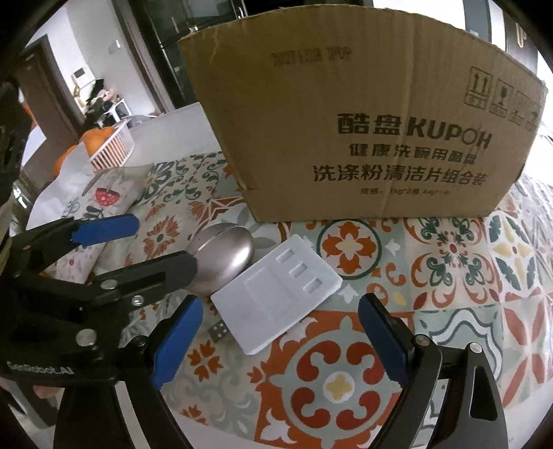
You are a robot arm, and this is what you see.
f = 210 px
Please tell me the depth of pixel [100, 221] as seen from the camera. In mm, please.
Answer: 118 millimetres
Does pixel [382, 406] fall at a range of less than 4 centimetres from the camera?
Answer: no
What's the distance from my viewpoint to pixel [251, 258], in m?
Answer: 0.151 metres
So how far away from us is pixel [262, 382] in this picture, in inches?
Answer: 4.4 inches
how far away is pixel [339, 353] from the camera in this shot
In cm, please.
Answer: 11.4 centimetres
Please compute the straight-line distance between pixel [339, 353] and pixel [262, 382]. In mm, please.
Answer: 52 millimetres
